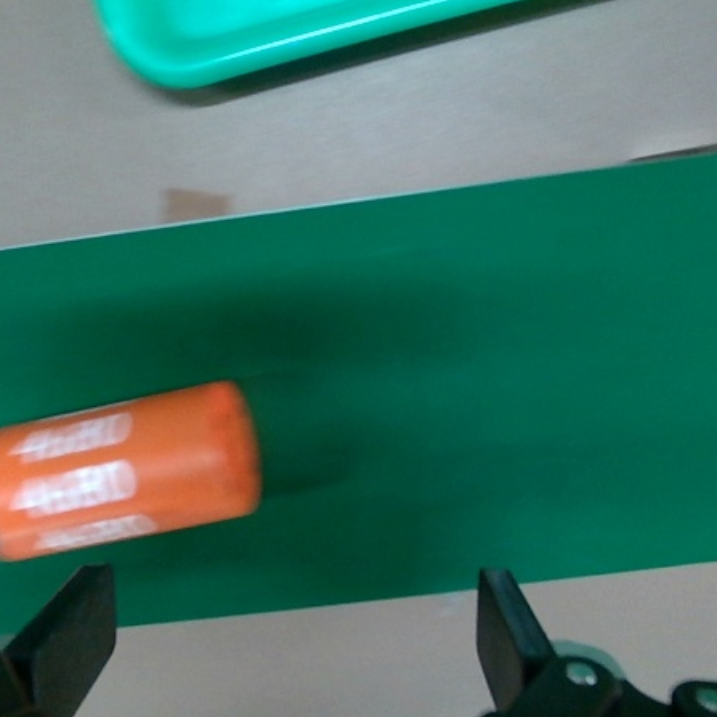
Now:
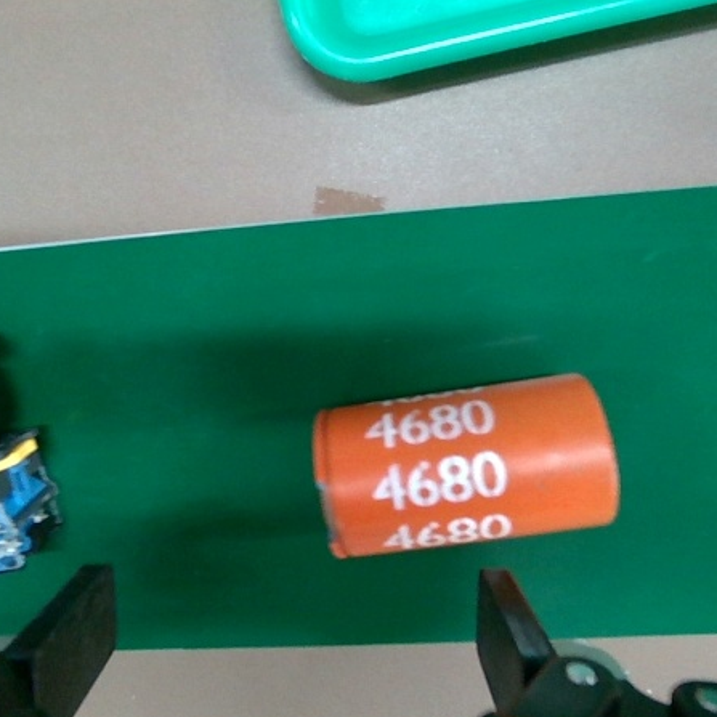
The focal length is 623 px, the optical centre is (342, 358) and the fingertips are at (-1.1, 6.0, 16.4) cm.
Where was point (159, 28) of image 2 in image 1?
out of view
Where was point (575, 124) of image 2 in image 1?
[402, 117]
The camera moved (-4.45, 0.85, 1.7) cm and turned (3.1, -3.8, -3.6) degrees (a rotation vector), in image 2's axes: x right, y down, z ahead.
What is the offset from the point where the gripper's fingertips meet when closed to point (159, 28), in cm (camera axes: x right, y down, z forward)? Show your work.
In image 1: out of view, so can't triangulate
Estimated depth ≈ 25.3 cm
Right of the camera ≈ -7.5 cm
Down from the camera ≈ -13.6 cm
From the fingertips = (right, down, depth) − fingertips = (-7.5, -13.6, 25.3) − (-1.1, 6.0, 16.4) = (-6.4, -19.6, 8.9) cm
Between the fingers? no
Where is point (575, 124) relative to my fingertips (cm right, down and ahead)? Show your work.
In image 1: (402, 117)
Lens distortion: small
Corrected for the turn = (402, 117) rotated by (-3.1, 3.8, 3.6) degrees = (456, 158)
Shift in x = 456 − 575 = -119 px
Pixels from centre = 456 − 342 = 114 px
Depth = (focal length × move right − pixels from centre × move ahead) / shift = (623 × (-4.45) − 114 × 1.7) / (-119) = (-2772.35 − 193.8) / (-119) = -2966.15 / (-119) = 24.9 cm
Right of the camera ≈ 9.4 cm
Down from the camera ≈ -9.5 cm
From the fingertips = (right, down, depth) − fingertips = (9.4, -9.5, 24.9) − (-1.1, 6.0, 16.4) = (10.5, -15.5, 8.5) cm
Between the fingers? no
